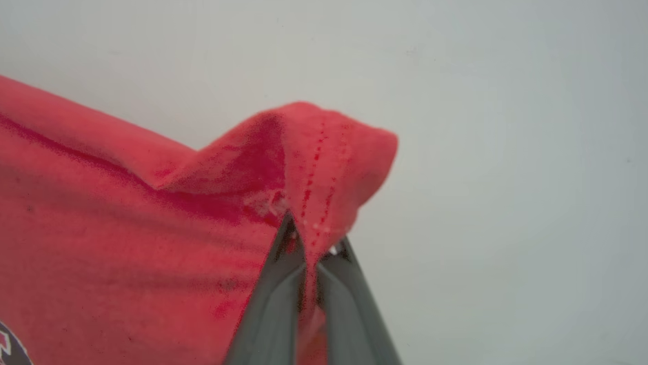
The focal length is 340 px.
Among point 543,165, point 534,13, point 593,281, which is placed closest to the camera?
point 534,13

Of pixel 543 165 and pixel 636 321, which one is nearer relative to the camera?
pixel 543 165

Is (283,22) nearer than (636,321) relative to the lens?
Yes

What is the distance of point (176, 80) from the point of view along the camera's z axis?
326 mm

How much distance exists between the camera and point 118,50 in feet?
1.046

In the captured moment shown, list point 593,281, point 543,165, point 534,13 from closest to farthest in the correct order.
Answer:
point 534,13 → point 543,165 → point 593,281

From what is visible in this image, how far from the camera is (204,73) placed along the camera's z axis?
12.74 inches

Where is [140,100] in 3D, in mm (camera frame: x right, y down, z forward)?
(-187, -84, 334)

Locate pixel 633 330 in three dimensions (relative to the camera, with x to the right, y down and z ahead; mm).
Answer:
(366, 175, 395)

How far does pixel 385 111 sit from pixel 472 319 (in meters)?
0.270

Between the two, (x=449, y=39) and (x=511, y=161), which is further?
(x=511, y=161)

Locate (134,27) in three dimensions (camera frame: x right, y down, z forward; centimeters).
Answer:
(-18.1, -14.8, 31.2)

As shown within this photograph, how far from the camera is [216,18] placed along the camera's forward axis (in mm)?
308

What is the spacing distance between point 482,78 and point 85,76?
1.277ft

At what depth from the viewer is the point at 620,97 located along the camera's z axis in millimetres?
316

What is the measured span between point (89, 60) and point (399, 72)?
1.002 feet

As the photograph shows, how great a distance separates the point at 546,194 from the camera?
0.348 meters

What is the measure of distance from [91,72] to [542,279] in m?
0.529

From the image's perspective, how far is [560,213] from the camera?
354 millimetres

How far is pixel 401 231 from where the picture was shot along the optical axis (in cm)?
37.0

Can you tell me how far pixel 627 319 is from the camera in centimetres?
39.0

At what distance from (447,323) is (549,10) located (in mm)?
339

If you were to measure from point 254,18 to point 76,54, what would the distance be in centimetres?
18.5
